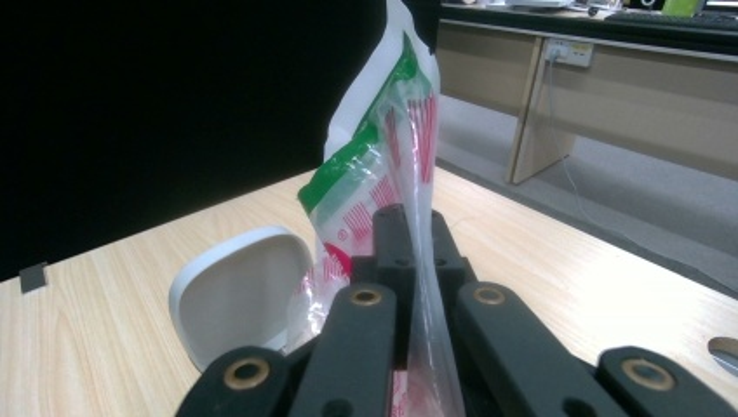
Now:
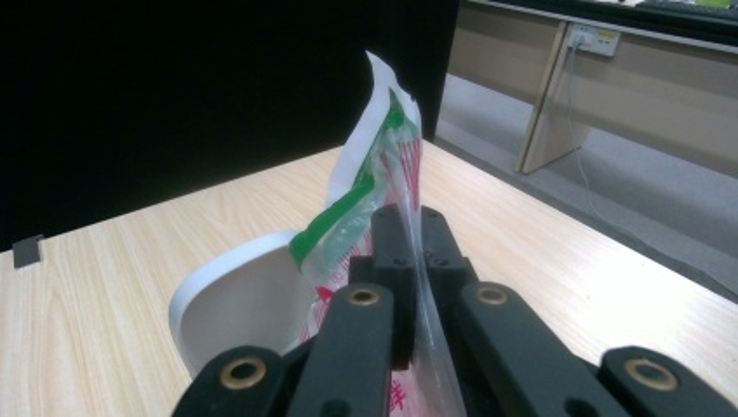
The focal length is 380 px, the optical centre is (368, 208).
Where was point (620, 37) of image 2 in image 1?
[594, 48]
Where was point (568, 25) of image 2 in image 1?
[543, 40]
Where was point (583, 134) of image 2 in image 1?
[569, 143]
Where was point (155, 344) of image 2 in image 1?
[158, 355]
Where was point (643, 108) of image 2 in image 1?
[622, 114]
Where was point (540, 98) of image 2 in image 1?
[524, 110]
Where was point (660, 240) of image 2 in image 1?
[652, 241]
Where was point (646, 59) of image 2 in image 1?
[620, 68]
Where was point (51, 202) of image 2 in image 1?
[53, 233]
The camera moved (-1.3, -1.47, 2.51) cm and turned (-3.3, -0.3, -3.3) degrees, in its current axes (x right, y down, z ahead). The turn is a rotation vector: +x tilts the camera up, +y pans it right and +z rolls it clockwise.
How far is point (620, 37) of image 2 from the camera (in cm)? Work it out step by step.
Match in image 1: (594, 48)
Lens distortion: small
Without the rotation = (594, 48) rotated by (3.3, 0.3, 3.3) degrees = (612, 35)
Parallax in x = 612 - 620 = -8 px, too small to triangulate
Depth by eye ≈ 127.5 cm
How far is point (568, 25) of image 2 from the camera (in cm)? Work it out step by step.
Match in image 1: (543, 40)
Lens distortion: small
Without the rotation = (543, 40) rotated by (3.3, 0.3, 3.3) degrees = (561, 24)
Parallax in x = 561 - 568 = -7 px, too small to triangulate
Depth by eye ≈ 138.5 cm
